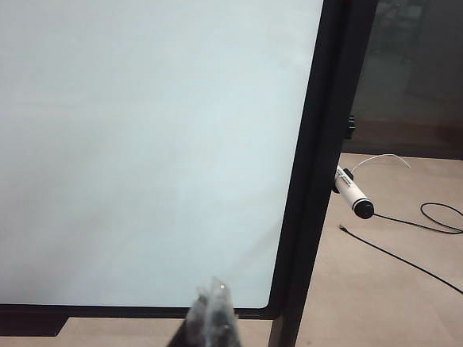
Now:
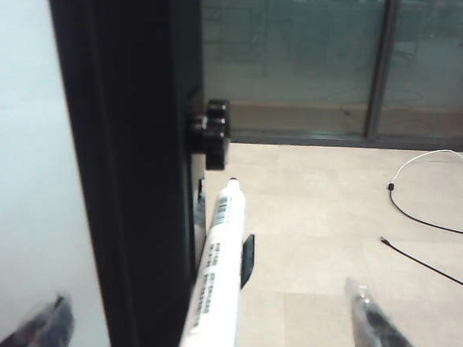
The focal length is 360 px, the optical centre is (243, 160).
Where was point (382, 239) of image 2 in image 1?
[340, 227]
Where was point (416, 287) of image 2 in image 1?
[369, 264]
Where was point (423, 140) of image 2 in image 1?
[371, 145]
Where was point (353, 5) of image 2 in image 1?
hidden
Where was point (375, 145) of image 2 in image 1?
hidden
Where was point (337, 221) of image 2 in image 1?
hidden
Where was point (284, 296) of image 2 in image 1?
hidden
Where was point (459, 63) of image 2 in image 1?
[402, 81]
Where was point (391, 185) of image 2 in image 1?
hidden
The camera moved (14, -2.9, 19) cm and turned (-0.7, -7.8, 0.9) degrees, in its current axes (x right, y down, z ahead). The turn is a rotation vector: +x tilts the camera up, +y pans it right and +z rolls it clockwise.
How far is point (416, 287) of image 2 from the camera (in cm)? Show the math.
Match in image 1: (369, 264)
Lens distortion: small
Corrected for the turn = (369, 264) rotated by (0.7, 7.8, -0.9) degrees = (428, 263)
Shift in y = 263 - 287 = -24 px
Pixels from centre = 263 - 160 = 103 px
Depth = (focal length * move down - pixels from centre * move ahead) / shift = (360 * (-2.9) - 103 * 19) / (-24) = (-1044 - 1957) / (-24) = -3001 / (-24) = 125.0 cm
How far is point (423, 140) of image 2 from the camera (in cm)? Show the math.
Match in image 1: (371, 145)
Lens distortion: small
Corrected for the turn = (371, 145) rotated by (0.7, 7.8, -0.9) degrees = (429, 137)
Shift in x = 429 - 423 = 6 px, too small to triangulate
Depth: about 222.0 cm
